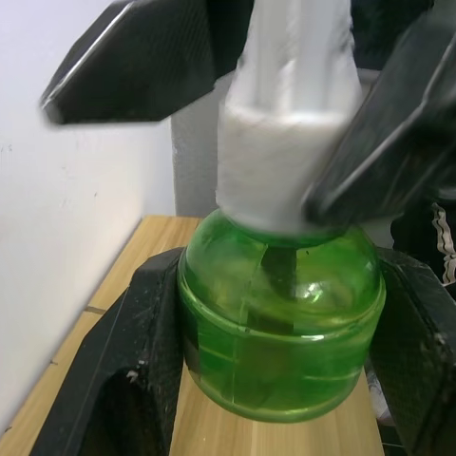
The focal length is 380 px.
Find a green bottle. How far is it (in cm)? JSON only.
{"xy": [281, 313], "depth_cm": 6.4}
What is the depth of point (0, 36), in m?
0.26
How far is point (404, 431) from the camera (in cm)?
6.7
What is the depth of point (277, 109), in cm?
5.6
